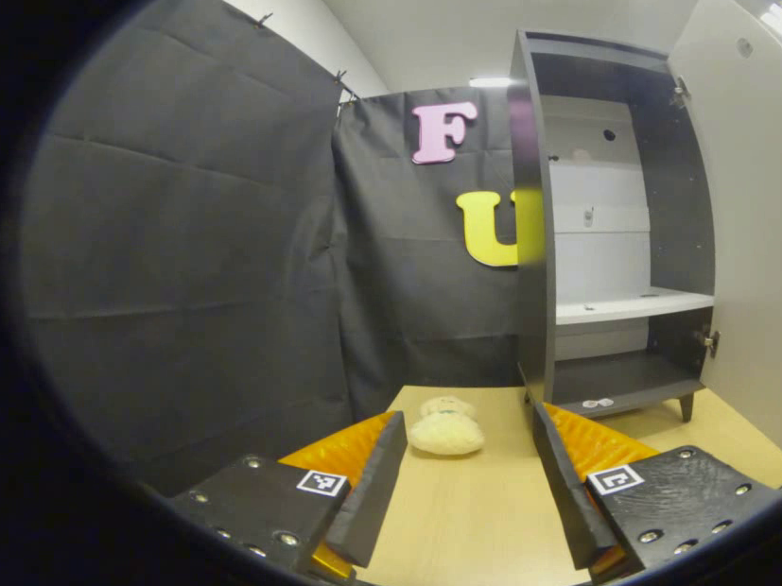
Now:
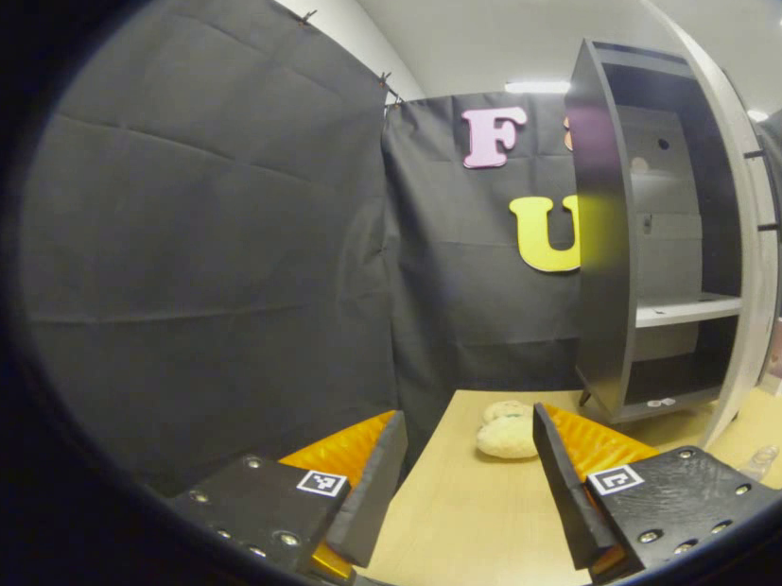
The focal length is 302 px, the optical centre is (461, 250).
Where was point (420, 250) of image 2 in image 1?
[367, 247]
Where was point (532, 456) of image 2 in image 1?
[467, 453]
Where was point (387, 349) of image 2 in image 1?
[337, 345]
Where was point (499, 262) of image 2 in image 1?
[446, 257]
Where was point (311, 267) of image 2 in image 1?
[258, 264]
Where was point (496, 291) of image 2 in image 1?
[441, 286]
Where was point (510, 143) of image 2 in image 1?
[459, 138]
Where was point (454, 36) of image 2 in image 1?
[418, 32]
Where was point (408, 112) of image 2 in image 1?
[361, 110]
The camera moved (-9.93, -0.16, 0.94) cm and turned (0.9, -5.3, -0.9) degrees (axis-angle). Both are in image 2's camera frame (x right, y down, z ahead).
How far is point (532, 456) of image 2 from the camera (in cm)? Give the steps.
In image 1: (467, 453)
Lens distortion: too large to triangulate
Depth by eye ≈ 49.0 cm
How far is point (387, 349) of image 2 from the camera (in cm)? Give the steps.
In image 1: (337, 345)
Lens distortion: too large to triangulate
Depth by eye ≈ 103.2 cm
